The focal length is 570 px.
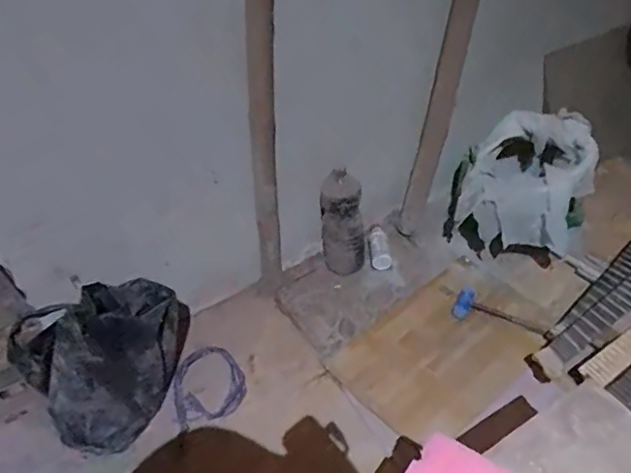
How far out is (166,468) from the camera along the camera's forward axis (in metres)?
1.130

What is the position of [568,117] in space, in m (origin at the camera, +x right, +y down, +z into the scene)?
(0.580, -0.272, 1.270)

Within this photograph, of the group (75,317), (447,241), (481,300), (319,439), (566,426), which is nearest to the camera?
(566,426)

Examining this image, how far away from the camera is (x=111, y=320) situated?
1.061 m

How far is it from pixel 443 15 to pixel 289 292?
0.748 meters

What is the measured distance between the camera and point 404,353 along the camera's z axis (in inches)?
48.56

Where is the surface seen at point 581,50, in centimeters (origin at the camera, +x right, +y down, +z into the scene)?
(76.7, -53.6, 159.8)

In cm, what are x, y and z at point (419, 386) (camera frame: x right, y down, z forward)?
(21.7, 31.4, 117.5)

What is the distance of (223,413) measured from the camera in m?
1.190

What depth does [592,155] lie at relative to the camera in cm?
121.3

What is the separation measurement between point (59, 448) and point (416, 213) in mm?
995

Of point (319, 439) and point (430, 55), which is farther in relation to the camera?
point (430, 55)

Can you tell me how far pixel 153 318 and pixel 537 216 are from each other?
839 mm

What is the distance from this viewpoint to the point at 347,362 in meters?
1.254

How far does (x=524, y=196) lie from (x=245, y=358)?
2.385ft

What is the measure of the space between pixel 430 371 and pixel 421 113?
64.3 centimetres

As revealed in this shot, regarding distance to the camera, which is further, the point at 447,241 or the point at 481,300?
the point at 447,241

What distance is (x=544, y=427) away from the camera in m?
0.683

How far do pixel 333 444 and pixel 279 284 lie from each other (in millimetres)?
429

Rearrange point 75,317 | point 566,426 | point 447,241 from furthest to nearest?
point 447,241 → point 75,317 → point 566,426

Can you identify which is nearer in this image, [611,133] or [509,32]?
[509,32]

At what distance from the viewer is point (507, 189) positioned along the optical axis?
126.0 cm

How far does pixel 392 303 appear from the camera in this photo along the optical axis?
1.347 metres
